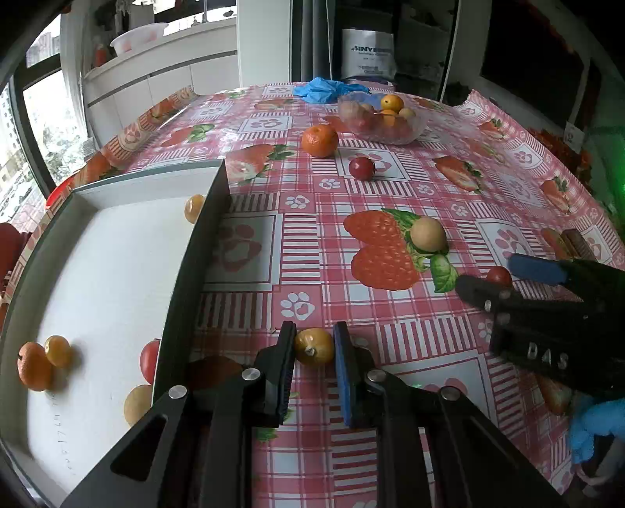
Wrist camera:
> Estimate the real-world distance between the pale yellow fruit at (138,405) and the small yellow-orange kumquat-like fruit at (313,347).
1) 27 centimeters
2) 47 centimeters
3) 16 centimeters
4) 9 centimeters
4)
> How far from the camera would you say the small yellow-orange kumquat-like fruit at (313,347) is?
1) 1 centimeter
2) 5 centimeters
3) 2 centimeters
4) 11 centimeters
4)
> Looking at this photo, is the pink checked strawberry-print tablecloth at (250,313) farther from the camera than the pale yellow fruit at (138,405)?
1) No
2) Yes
2)
